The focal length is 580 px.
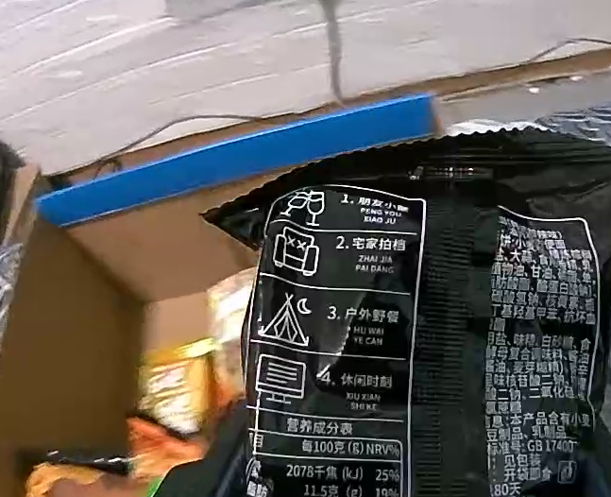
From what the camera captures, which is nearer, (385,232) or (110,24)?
(385,232)

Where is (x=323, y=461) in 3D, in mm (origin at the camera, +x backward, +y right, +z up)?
(-90, 2, -34)

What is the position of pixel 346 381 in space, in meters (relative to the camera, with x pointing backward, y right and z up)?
(-0.094, 0.006, -0.022)

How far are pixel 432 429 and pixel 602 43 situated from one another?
0.995m

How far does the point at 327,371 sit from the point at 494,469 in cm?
3.3

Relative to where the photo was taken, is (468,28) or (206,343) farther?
(468,28)

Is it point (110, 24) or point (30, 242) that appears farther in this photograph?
point (110, 24)

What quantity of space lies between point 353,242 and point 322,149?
0.188 m

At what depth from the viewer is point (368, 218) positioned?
0.104m

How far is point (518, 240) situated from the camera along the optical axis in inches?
4.05

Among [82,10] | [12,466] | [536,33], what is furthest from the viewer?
[536,33]

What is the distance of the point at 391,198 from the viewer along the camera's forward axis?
106mm

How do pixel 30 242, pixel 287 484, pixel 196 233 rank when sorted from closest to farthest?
1. pixel 287 484
2. pixel 30 242
3. pixel 196 233

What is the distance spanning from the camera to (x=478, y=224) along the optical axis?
0.340ft

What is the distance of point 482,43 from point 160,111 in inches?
21.39

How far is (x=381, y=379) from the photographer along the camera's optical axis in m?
0.094

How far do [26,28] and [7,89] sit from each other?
0.126m

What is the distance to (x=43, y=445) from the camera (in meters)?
0.257

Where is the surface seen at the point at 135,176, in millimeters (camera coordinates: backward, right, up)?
(-294, -90, 37)

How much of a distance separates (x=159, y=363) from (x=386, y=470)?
0.251 metres

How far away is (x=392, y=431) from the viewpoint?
0.298 feet

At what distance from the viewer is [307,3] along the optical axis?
2.631 ft

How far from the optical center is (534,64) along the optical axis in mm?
904
